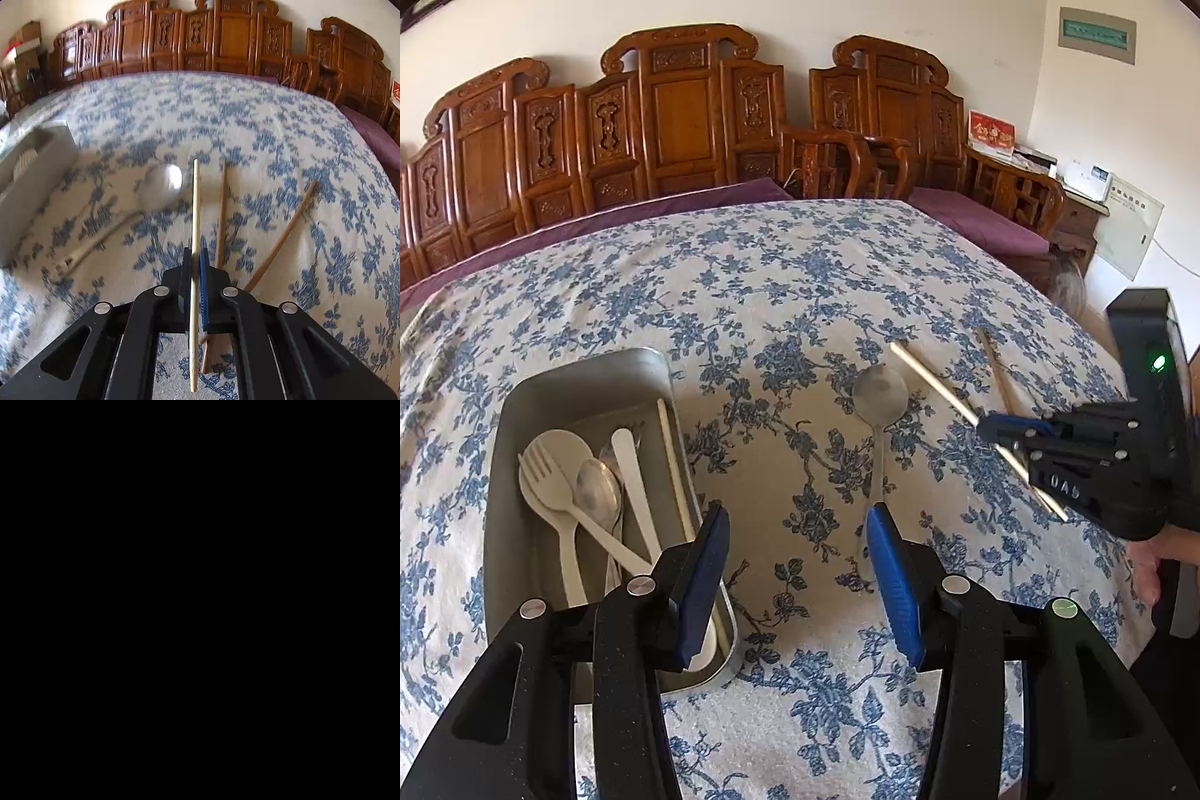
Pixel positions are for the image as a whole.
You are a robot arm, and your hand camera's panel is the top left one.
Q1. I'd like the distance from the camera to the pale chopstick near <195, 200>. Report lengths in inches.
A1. 6.1 in

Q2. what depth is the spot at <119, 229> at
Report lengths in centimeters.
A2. 15.7 cm

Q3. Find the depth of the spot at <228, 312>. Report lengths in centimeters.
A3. 6.8 cm

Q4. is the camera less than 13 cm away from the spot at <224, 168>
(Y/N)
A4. N

